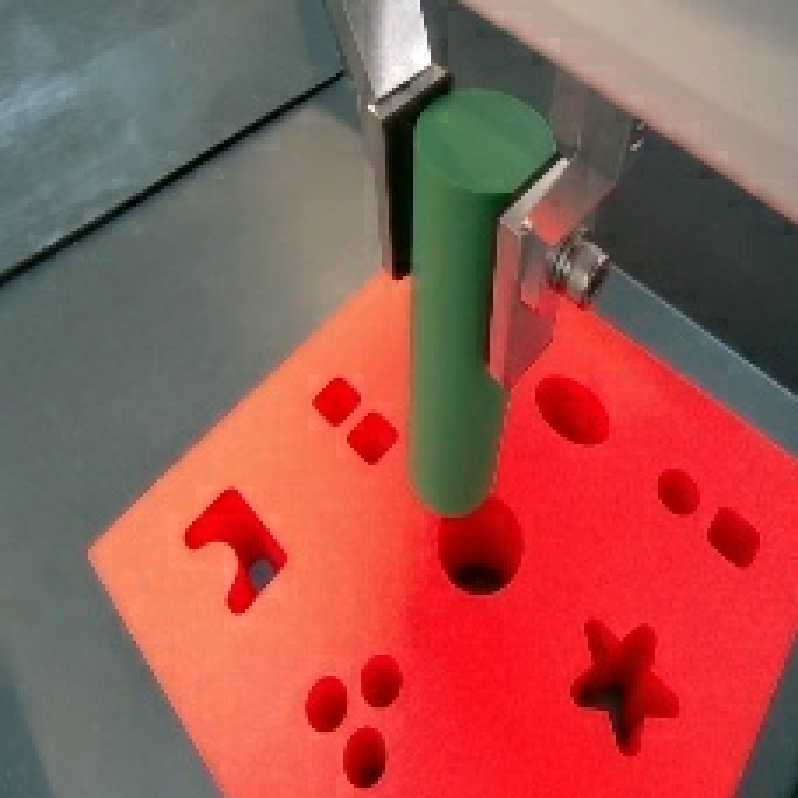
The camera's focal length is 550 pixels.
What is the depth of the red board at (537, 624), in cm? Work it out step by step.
Real size ≈ 25.0 cm
Opposite edges: (164, 482), (765, 711)
Size in the image = √((765 − 164)² + (711 − 482)²) = 643 px
Depth = focal length × real size / size in the image = 550 × 25.0 / 643 = 21.4 cm
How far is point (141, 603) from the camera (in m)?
0.215
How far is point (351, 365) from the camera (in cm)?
27.2
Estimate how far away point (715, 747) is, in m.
0.186
